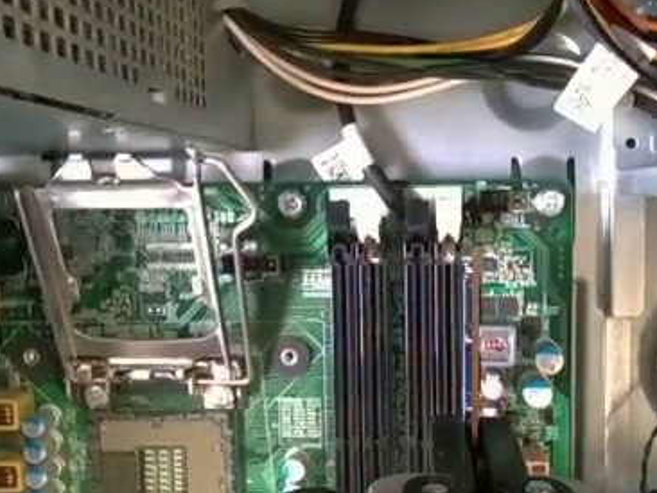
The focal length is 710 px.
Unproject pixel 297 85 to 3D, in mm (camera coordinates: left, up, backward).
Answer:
(8, 43, -193)

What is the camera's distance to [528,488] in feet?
0.390

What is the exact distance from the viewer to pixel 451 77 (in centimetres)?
19.5

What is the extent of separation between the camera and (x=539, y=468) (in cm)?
18.9

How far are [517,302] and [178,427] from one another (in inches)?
4.07

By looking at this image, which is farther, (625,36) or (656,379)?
(656,379)

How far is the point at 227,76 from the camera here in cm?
19.0

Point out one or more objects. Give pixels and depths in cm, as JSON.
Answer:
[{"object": "open CPU socket", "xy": [135, 309], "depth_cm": 21.0}, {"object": "motherboard", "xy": [279, 398], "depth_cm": 20.7}]

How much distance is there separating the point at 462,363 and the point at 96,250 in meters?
0.108

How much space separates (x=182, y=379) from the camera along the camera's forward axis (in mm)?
205

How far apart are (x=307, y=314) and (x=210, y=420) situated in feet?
0.137

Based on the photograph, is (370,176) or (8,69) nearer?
(8,69)

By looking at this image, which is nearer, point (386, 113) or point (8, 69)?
point (8, 69)

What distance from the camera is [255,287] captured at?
205 millimetres

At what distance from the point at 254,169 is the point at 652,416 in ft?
0.462

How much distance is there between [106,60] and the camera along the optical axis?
4.80 inches

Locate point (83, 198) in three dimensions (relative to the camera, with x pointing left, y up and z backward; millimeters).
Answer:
(61, 12, -186)

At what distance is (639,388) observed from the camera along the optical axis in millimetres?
204
